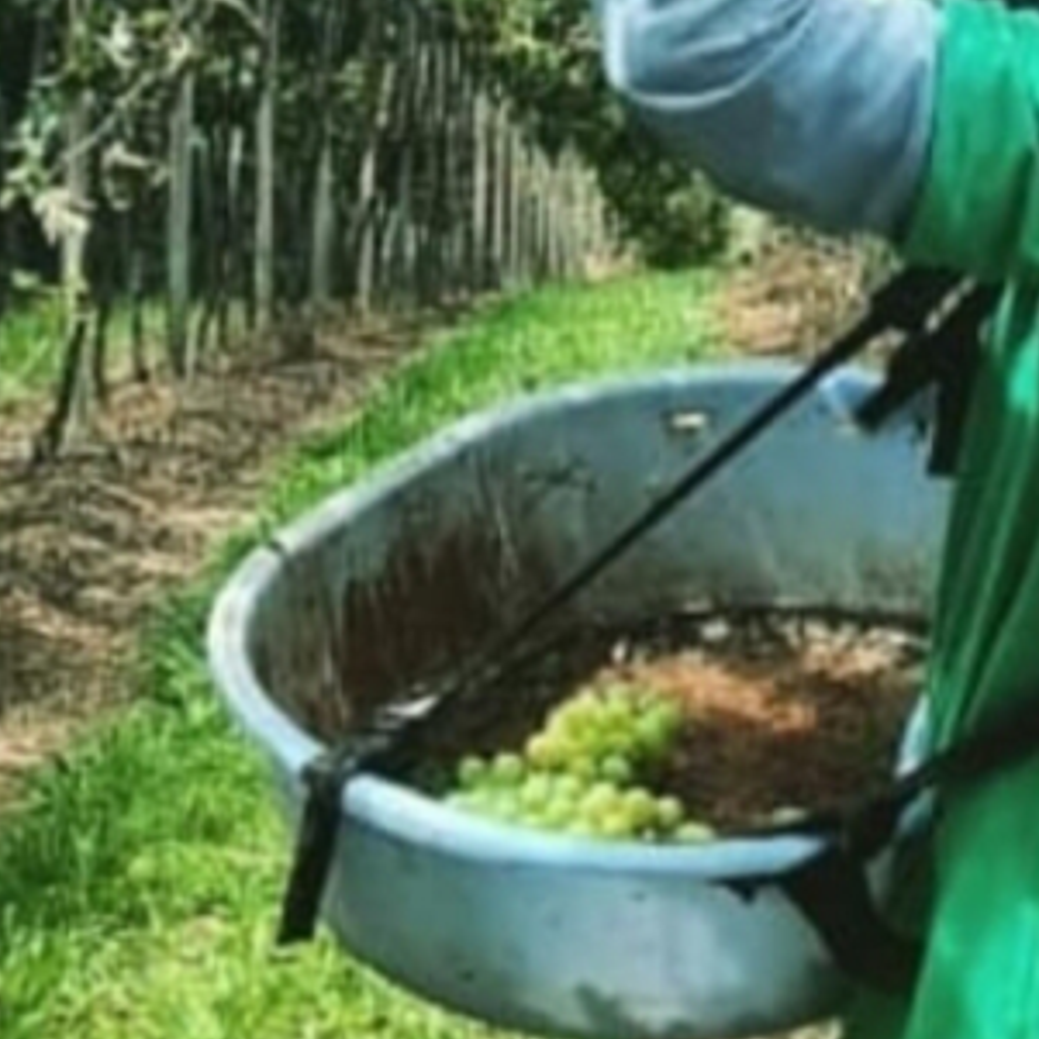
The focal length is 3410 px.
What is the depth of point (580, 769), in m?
1.863
